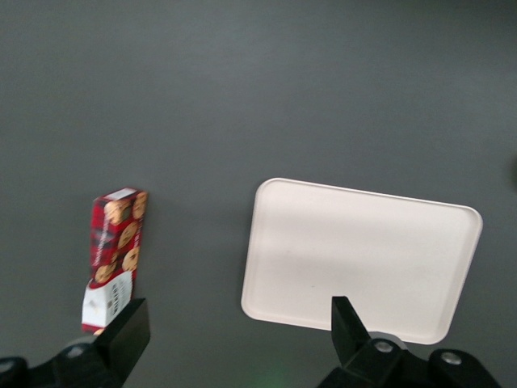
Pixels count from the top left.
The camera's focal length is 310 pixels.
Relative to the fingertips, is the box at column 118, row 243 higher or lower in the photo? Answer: higher
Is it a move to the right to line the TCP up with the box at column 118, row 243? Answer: no
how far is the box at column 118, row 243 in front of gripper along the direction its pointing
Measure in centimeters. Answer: 32.2 centimeters
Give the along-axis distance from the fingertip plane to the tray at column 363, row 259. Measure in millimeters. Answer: 368 millimeters
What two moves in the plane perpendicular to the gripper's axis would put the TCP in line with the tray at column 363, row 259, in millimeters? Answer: 194 millimeters to the right / 116 millimeters down
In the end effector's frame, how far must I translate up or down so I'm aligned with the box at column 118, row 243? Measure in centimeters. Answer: 7.3 centimeters down
